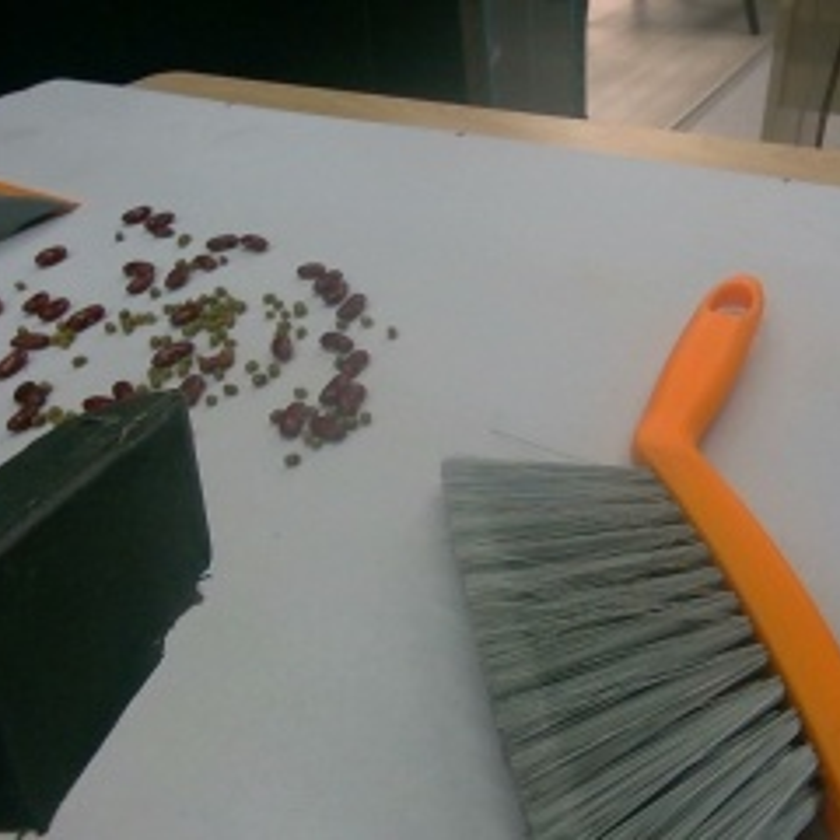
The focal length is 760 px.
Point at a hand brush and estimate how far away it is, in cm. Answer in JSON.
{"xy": [687, 722], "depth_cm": 16.7}
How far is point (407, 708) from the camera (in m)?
0.18
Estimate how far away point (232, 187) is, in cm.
43.6
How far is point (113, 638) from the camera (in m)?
0.07
